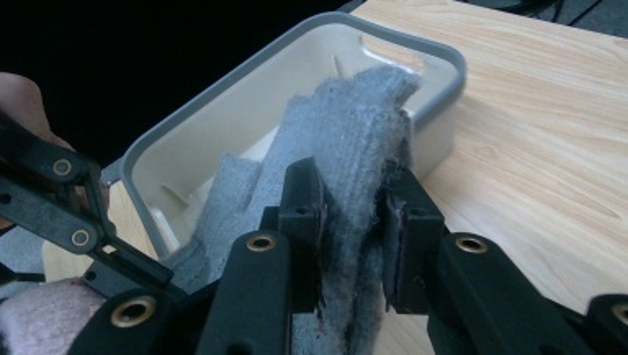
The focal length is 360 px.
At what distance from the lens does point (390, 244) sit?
8.3 cm

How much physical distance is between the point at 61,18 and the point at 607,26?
172.3cm

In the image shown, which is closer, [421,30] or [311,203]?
[311,203]

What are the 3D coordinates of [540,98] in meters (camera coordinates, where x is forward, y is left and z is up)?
(0.335, -0.214, 0.074)

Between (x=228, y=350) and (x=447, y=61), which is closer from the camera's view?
(x=228, y=350)

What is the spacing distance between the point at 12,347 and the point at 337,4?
1.54 metres

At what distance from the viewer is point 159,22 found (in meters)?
1.09

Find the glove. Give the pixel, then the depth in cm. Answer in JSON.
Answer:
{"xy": [349, 149], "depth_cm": 9.2}

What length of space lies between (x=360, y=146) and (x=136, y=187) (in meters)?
0.27

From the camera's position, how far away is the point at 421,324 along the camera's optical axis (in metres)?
0.25

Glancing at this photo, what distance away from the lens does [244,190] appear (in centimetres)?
16.9

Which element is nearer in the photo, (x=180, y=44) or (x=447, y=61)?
(x=447, y=61)

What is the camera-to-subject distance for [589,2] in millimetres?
1305

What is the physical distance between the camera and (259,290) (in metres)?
0.06

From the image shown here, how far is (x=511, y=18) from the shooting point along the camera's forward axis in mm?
418

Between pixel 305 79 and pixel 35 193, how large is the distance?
13.10 inches

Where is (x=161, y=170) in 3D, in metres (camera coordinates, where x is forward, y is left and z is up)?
(0.352, 0.152, 0.007)

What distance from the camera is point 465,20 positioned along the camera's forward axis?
1.449ft
